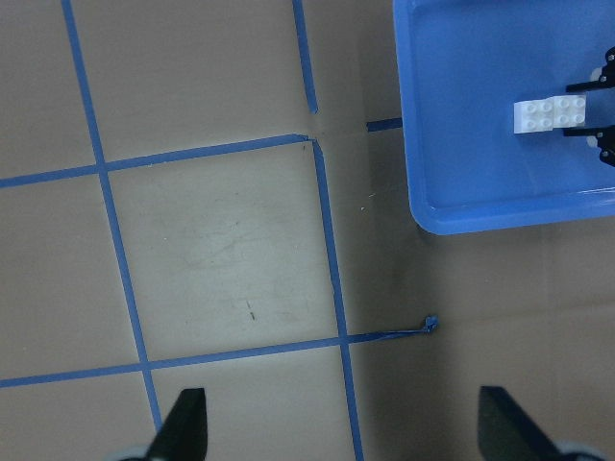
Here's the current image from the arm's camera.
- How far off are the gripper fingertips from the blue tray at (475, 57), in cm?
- 42.2 centimetres.
